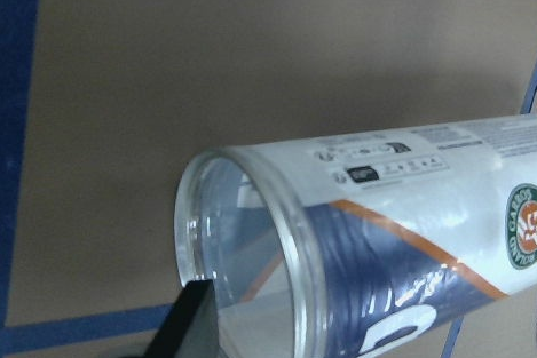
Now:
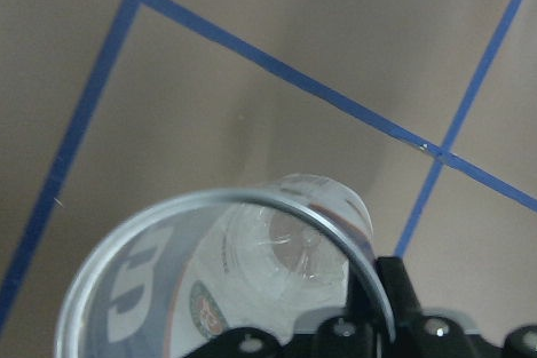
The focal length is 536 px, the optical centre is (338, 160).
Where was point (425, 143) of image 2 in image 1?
out of view
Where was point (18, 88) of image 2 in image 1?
out of view
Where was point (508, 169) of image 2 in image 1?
out of view
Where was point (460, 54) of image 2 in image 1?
out of view
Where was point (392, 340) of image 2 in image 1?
moved
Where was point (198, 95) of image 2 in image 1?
out of view
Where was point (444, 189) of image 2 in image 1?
out of view
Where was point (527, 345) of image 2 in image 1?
on the gripper
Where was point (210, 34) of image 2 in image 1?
out of view
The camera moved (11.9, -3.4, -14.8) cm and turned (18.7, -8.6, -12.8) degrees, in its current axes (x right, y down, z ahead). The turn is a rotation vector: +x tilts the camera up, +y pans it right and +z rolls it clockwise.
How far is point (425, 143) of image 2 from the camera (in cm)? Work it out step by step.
In image 1: out of view, so can't triangulate
Depth by eye ≈ 40.2 cm
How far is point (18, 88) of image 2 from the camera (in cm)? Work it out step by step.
In image 1: out of view, so can't triangulate
Depth by eye ≈ 28.9 cm
